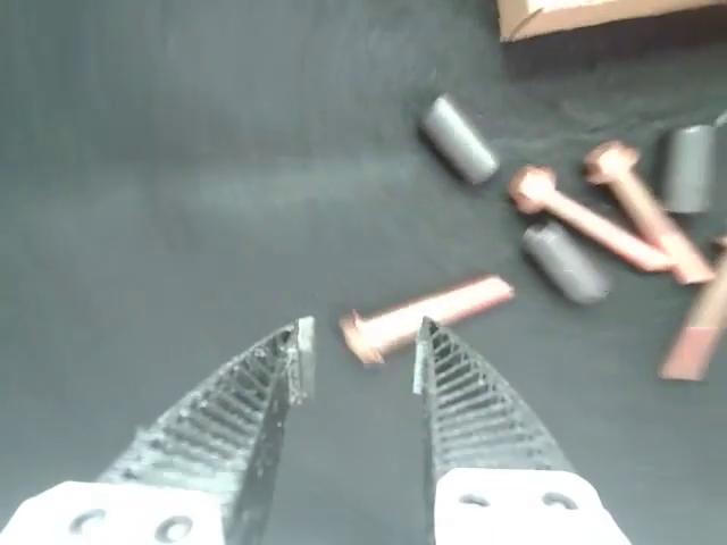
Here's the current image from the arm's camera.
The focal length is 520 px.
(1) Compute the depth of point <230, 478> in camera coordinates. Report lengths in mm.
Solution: Looks like 80 mm.
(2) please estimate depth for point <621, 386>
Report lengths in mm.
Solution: Close to 236 mm.
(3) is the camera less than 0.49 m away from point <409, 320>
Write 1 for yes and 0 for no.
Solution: 1
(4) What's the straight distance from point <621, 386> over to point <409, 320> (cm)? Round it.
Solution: roughly 10 cm
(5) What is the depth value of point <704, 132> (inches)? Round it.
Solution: Estimated at 8 in.
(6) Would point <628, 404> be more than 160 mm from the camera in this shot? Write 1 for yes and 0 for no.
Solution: 1
